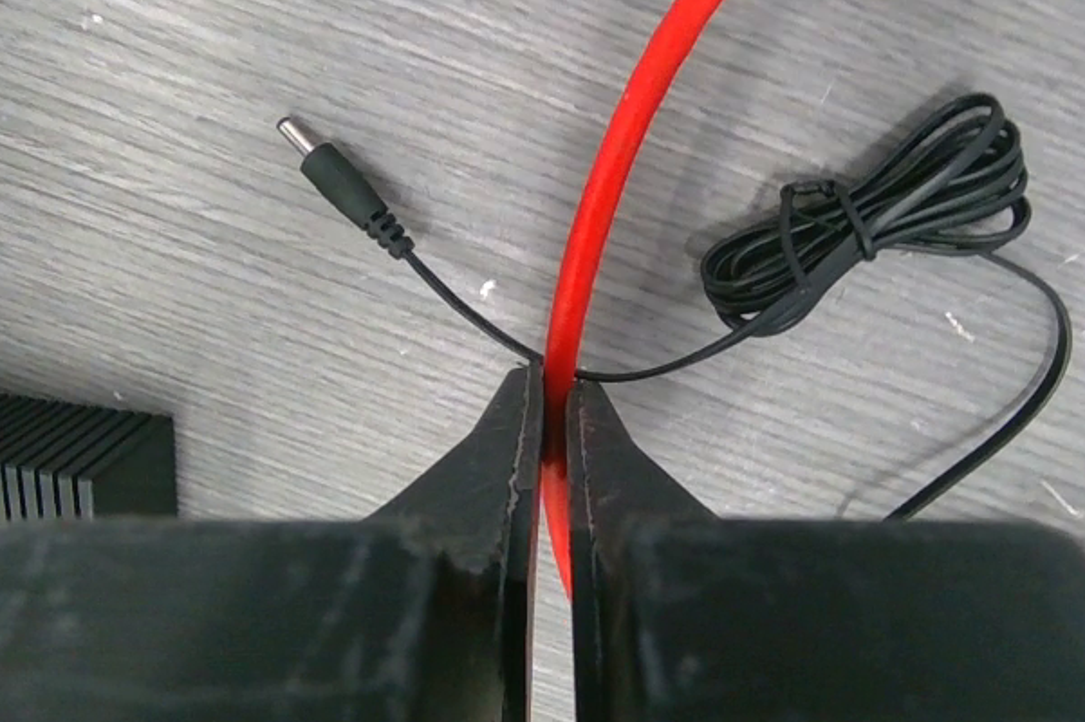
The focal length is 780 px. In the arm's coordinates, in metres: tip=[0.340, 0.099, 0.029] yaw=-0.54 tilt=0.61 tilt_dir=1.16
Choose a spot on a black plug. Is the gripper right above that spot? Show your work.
Black plug: at (329, 170)
Spot straight below the gripper: (564, 361)
Gap right in the picture ≈ -0.045 m
Gap up in the picture ≈ 0.040 m
Picture right, in the arm's axes = (cos(yaw), sin(yaw)) = (cos(-0.54), sin(-0.54)) = (0.858, -0.514)
Picture up, in the arm's axes = (-sin(yaw), cos(yaw)) = (0.514, 0.858)
Move = gap right × picture right + gap up × picture up = -0.045 × (0.858, -0.514) + 0.040 × (0.514, 0.858) = (-0.018, 0.057) m
New position = tip + move = (0.340, 0.099) + (-0.018, 0.057) = (0.322, 0.156) m
Distance to move = √((-0.018)² + 0.057²) = 0.060 m
Lined up (within 0.02 m)? 0.060 ≥ 0.02, so no
